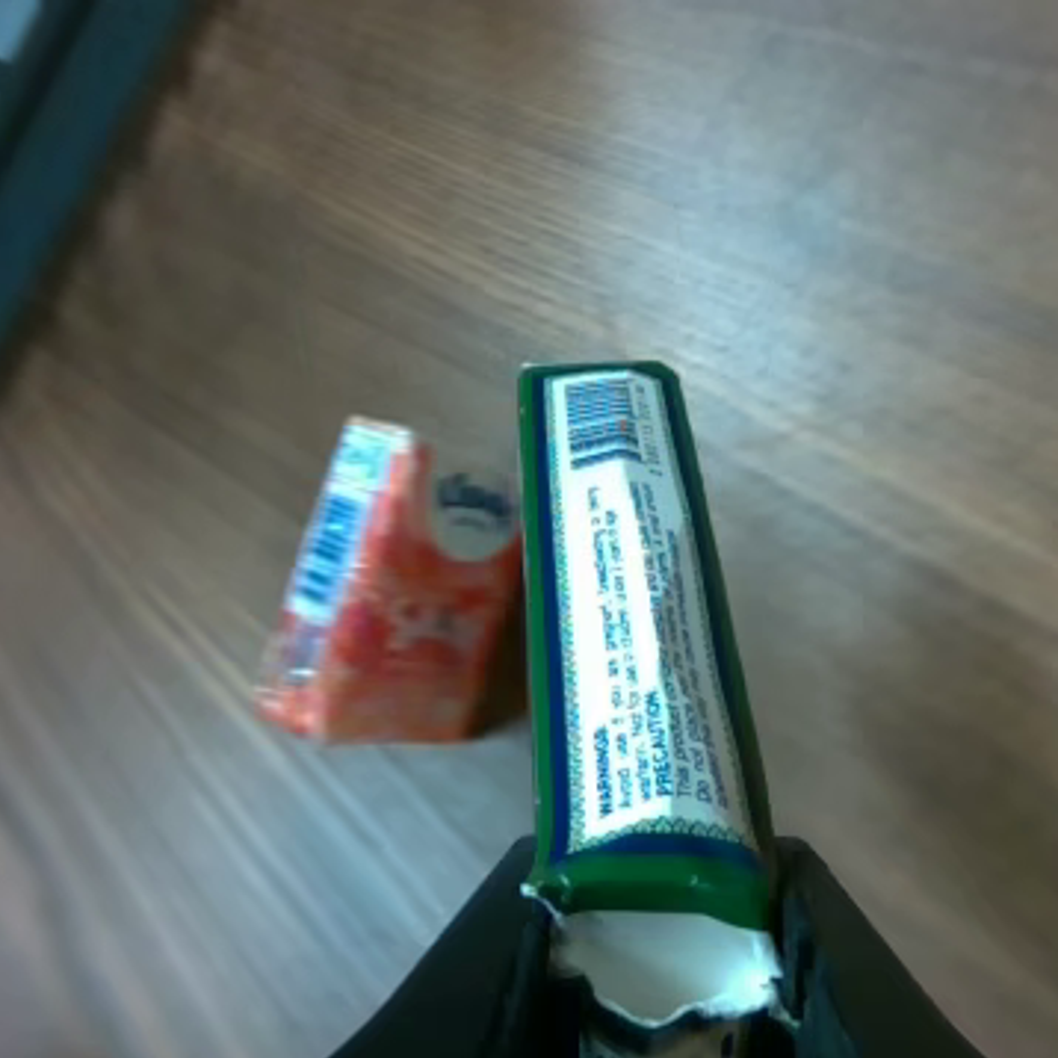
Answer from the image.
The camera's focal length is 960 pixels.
Tell me the width of the orange tissue pack located at [409, 571] in the real world. Reply in plain English.
It's about 0.052 metres across.

Tell me the distance from the camera to the orange tissue pack located at [409, 571]. Reply in plain English.
Looks like 0.217 metres.

